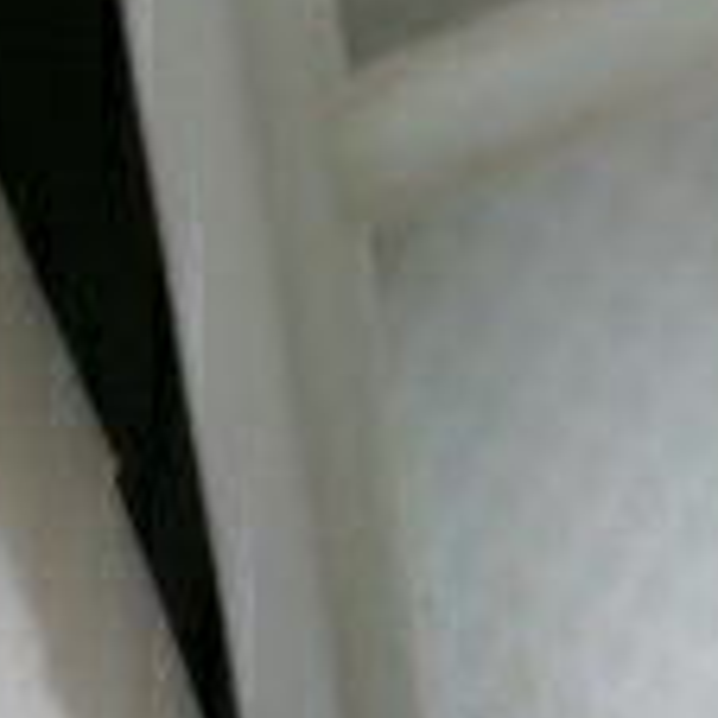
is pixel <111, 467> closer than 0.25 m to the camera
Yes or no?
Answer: yes
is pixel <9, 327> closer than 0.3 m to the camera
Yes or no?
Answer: yes
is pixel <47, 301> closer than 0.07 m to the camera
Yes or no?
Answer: no
